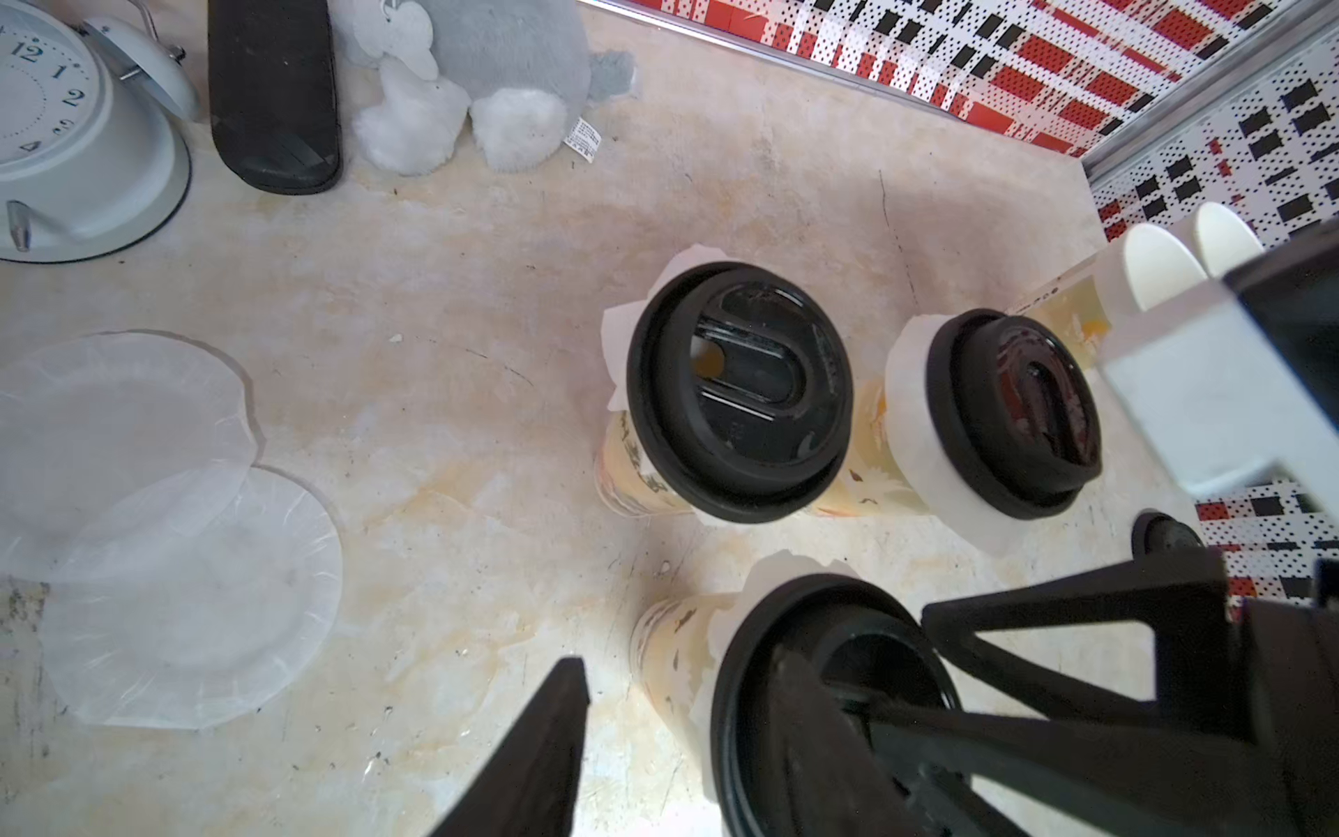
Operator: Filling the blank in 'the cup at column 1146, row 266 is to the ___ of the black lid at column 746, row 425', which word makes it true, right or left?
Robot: Right.
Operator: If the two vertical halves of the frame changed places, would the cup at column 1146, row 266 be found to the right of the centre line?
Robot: No.
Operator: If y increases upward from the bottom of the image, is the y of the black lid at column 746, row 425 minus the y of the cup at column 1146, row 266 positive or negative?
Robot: Negative.
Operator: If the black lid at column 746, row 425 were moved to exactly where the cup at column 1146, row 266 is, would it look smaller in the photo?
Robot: Yes.
